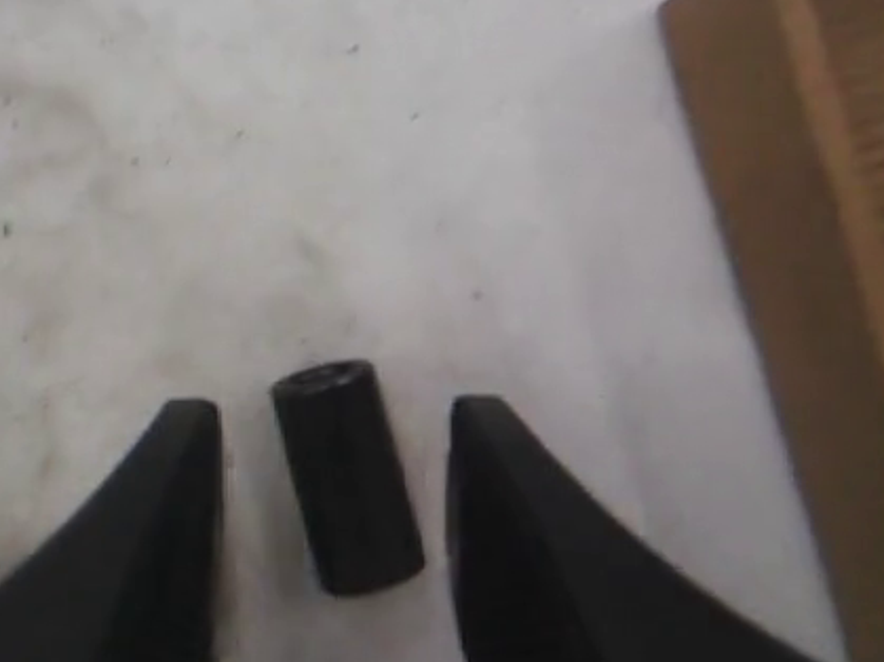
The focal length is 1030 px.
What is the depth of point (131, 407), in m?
0.17
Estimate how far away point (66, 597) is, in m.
0.08
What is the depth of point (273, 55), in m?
0.17
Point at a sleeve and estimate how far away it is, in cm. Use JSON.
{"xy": [347, 479], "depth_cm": 15.5}
